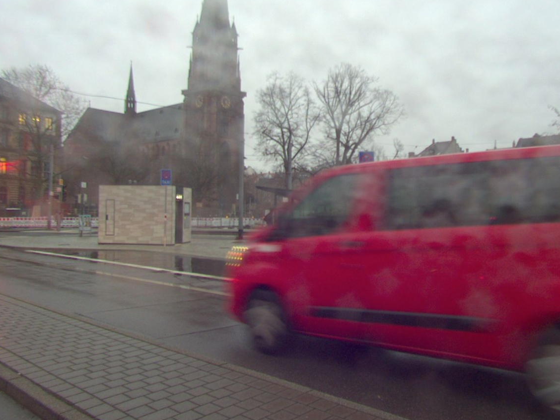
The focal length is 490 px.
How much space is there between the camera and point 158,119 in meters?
19.7

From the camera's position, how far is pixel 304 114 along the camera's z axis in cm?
6770

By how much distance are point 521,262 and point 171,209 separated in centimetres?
2115

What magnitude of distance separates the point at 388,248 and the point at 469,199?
2.64 feet

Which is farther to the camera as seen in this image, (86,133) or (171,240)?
(86,133)

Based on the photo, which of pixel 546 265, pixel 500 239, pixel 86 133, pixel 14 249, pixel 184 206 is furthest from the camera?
pixel 86 133

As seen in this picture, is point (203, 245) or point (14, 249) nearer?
point (14, 249)

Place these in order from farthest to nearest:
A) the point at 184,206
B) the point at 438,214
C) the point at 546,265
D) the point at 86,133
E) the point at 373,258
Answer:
the point at 86,133 → the point at 184,206 → the point at 373,258 → the point at 438,214 → the point at 546,265

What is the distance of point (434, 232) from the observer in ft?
13.0

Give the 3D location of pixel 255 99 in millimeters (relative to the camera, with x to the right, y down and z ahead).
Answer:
(-3306, -14772, 67236)

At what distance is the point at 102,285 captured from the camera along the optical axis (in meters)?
23.8

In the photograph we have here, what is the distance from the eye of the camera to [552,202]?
343cm

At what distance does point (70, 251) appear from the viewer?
68.1 ft

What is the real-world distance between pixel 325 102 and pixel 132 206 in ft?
145

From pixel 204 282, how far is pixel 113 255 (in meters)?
13.7

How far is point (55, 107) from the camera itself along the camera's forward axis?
67.5 metres

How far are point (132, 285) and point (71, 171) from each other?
48051mm

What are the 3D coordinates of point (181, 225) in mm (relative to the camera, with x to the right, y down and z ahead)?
(-4937, 729, 24903)

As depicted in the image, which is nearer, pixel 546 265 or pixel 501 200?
pixel 546 265

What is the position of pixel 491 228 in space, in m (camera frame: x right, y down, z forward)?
(1.61, 0.14, 3.67)

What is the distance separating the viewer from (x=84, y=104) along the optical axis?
225 ft

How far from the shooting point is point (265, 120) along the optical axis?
6814 cm

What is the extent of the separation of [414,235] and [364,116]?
6310 centimetres
